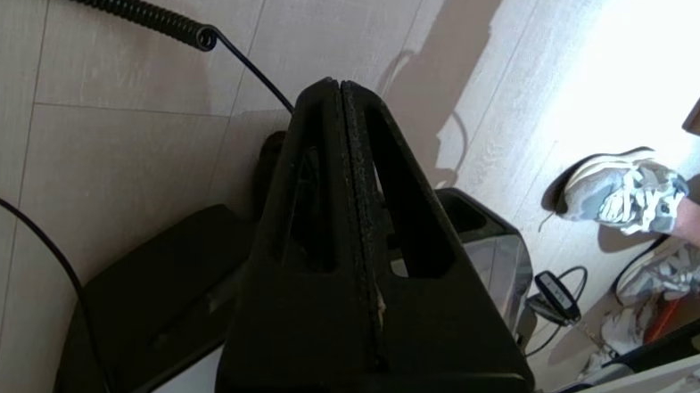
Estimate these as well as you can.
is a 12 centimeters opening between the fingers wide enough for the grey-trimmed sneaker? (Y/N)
N

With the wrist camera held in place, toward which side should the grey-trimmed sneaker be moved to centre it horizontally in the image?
Left

